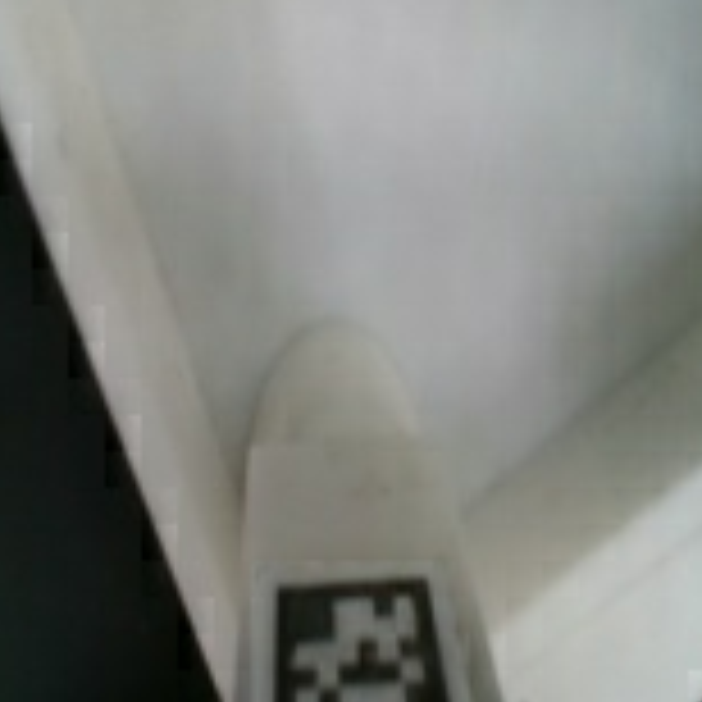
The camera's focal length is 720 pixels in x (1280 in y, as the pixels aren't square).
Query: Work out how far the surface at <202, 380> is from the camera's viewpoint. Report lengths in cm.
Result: approximately 13.9 cm
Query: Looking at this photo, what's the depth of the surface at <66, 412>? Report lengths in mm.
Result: approximately 141 mm
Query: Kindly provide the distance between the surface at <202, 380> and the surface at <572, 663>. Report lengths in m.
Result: approximately 0.074 m
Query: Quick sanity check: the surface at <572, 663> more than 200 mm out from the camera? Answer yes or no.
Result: no
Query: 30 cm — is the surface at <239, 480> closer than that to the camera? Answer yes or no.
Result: yes
